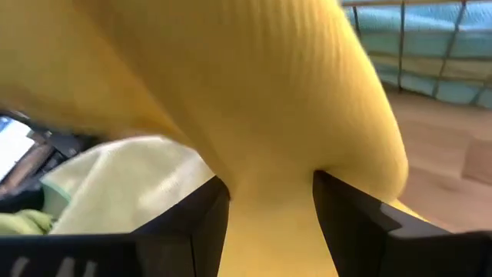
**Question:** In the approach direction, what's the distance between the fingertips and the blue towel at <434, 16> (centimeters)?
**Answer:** 9.3 cm

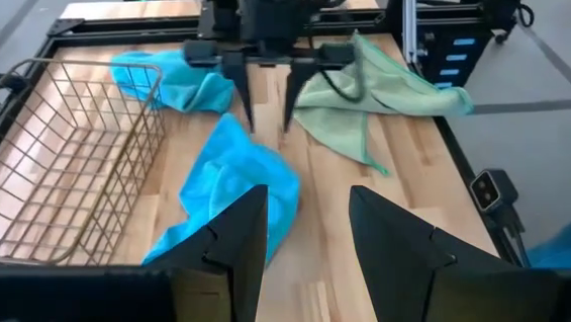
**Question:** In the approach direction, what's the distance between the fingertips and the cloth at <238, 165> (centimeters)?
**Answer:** 33.9 cm

